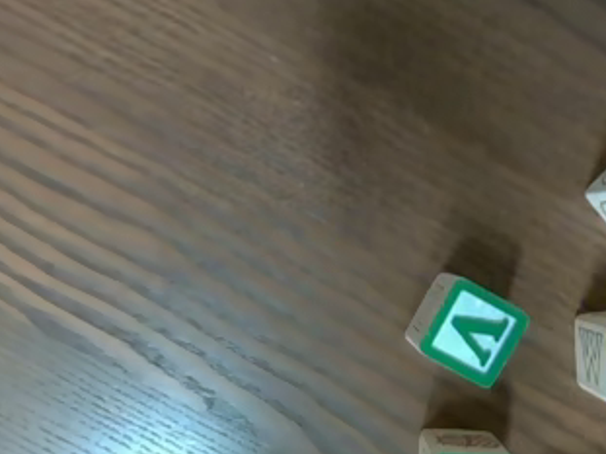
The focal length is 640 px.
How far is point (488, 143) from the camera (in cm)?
24.5
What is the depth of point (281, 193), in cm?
24.7
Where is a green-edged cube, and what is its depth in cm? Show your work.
Position in the image: (466, 330)
Endpoints: (446, 365), (488, 290)
Span in the image = √((488 - 446)² + (365 - 290)²) = 86 px
Actual span ≈ 3.0 cm
Depth = focal length × actual span / span in the image = 640 × 3.0 / 86 = 22.3 cm
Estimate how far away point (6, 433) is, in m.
0.258
